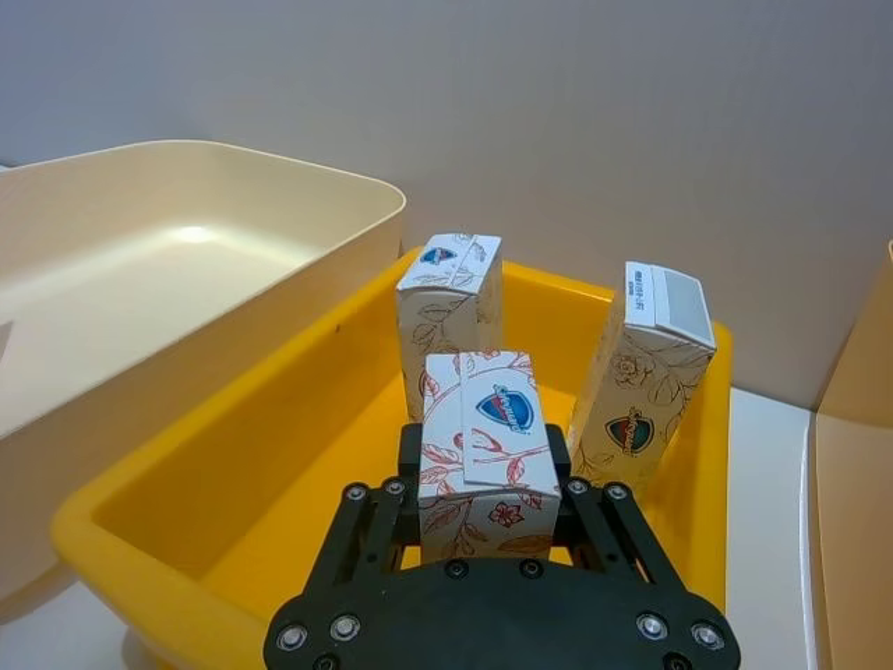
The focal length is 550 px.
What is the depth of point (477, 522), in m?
0.143
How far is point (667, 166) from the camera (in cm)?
32.1
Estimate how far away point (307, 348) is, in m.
0.236
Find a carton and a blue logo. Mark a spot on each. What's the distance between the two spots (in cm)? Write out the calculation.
Carton: pixel (489, 482), depth ≈ 14.0 cm
Blue logo: pixel (507, 405), depth ≈ 15.8 cm
Difference across the image ≈ 1.9 cm
Depth difference = 15.8 − 14.0 = 1.8 cm
Total distance = √(difference across the image² + depth difference²) = √(1.9² + 1.8²) = 2.6 cm
